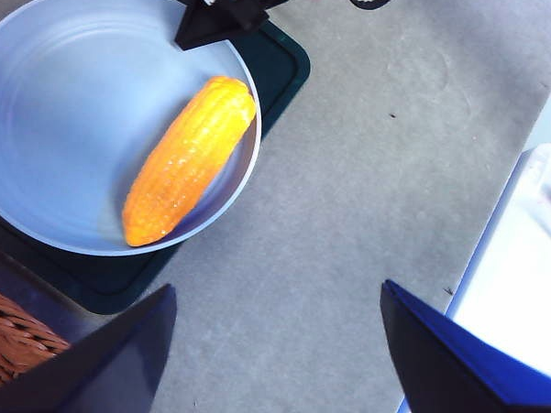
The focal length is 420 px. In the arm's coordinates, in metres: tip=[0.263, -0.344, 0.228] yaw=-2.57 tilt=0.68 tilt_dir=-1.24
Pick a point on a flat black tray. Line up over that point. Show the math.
Flat black tray: pixel (287, 60)
Where the gripper would land: (230, 311)
Error right in the picture ≈ 0.044 m
Error up in the picture ≈ 0.217 m
Picture right, in the arm's axes = (cos(yaw), sin(yaw)) = (cos(-2.57), sin(-2.57)) = (-0.841, -0.541)
Picture up, in the arm's axes = (-sin(yaw), cos(yaw)) = (0.541, -0.841)
Move = error right · picture right + error up · picture up = 0.044 · (-0.841, -0.541) + 0.217 · (0.541, -0.841) = (0.080, -0.206) m
Goal = tip + move = (0.263, -0.344) + (0.080, -0.206) = (0.343, -0.550) m
Distance to move = √(0.080² + (-0.206)²) = 0.221 m
Already lined up (within 0.02 m)? 0.221 ≥ 0.02, so no
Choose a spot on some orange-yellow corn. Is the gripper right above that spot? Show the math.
Orange-yellow corn: pixel (189, 157)
Where the gripper would land: (230, 311)
Error right in the picture ≈ -0.035 m
Error up in the picture ≈ 0.100 m
Picture right, in the arm's axes = (cos(yaw), sin(yaw)) = (cos(-2.57), sin(-2.57)) = (-0.841, -0.541)
Picture up, in the arm's axes = (-sin(yaw), cos(yaw)) = (0.541, -0.841)
Move = error right · picture right + error up · picture up = -0.035 · (-0.841, -0.541) + 0.100 · (0.541, -0.841) = (0.084, -0.065) m
Goal = tip + move = (0.263, -0.344) + (0.084, -0.065) = (0.347, -0.409) m
Distance to move = √(0.084² + (-0.065)²) = 0.106 m
Lined up (within 0.02 m)? 0.106 ≥ 0.02, so no
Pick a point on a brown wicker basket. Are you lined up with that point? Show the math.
Brown wicker basket: pixel (7, 335)
Where the gripper would land: (230, 311)
Error right in the picture ≈ -0.131 m
Error up in the picture ≈ -0.015 m
Picture right, in the arm's axes = (cos(yaw), sin(yaw)) = (cos(-2.57), sin(-2.57)) = (-0.841, -0.541)
Picture up, in the arm's axes = (-sin(yaw), cos(yaw)) = (0.541, -0.841)
Move = error right · picture right + error up · picture up = -0.131 · (-0.841, -0.541) + (-0.015) · (0.541, -0.841) = (0.102, 0.083) m
Goal = tip + move = (0.263, -0.344) + (0.102, 0.083) = (0.365, -0.261) m
Distance to move = √(0.102² + 0.083²) = 0.132 m
Lined up (within 0.02 m)? 0.132 ≥ 0.02, so no
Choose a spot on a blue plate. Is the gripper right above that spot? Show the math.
Blue plate: pixel (63, 111)
Where the gripper would land: (230, 311)
Error right in the picture ≈ -0.131 m
Error up in the picture ≈ 0.146 m
Picture right, in the arm's axes = (cos(yaw), sin(yaw)) = (cos(-2.57), sin(-2.57)) = (-0.841, -0.541)
Picture up, in the arm's axes = (-sin(yaw), cos(yaw)) = (0.541, -0.841)
Move = error right · picture right + error up · picture up = -0.131 · (-0.841, -0.541) + 0.146 · (0.541, -0.841) = (0.189, -0.052) m
Goal = tip + move = (0.263, -0.344) + (0.189, -0.052) = (0.452, -0.396) m
Distance to move = √(0.189² + (-0.052)²) = 0.196 m
Lined up (within 0.02 m)? 0.196 ≥ 0.02, so no
